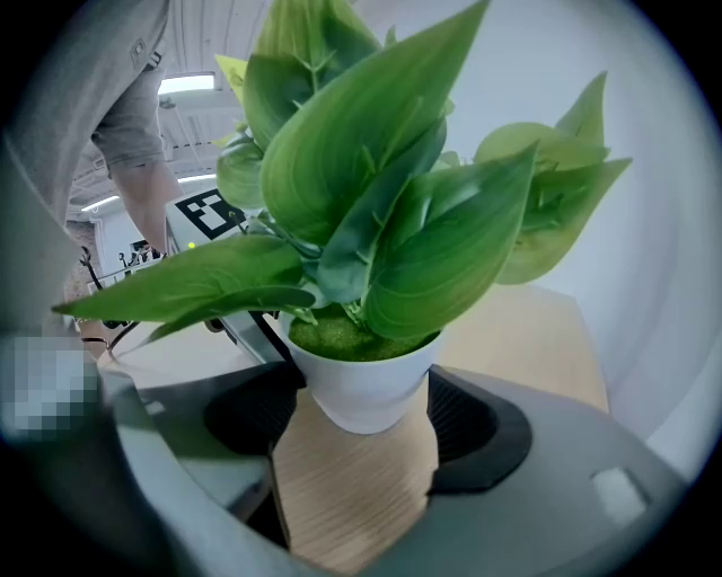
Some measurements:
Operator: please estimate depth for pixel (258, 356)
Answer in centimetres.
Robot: It's roughly 12.9cm from the lens.
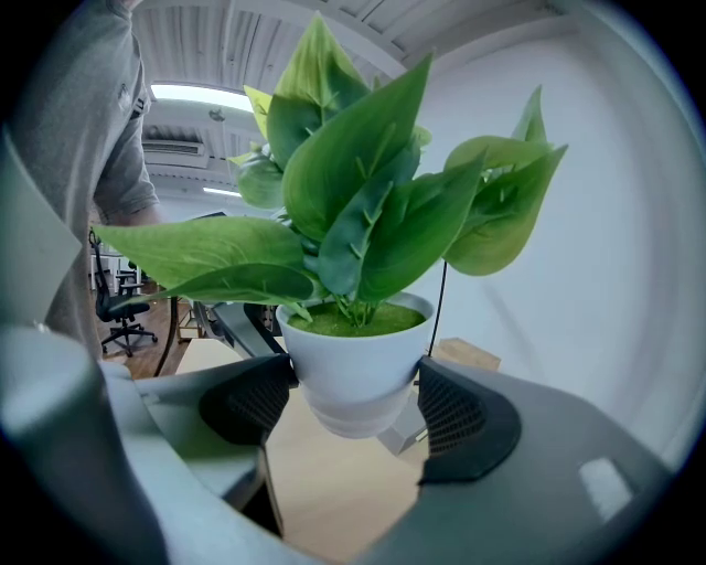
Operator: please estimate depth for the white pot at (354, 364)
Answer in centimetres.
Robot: It's roughly 6.0cm from the lens.
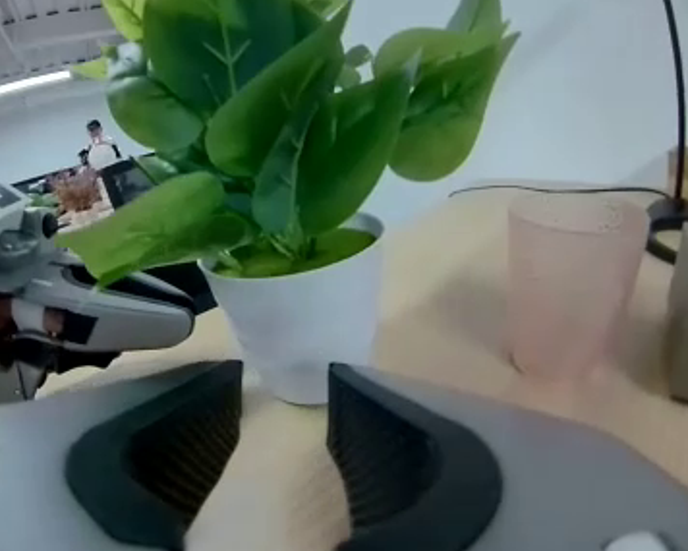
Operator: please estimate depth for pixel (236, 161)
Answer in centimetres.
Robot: It's roughly 11.7cm from the lens.
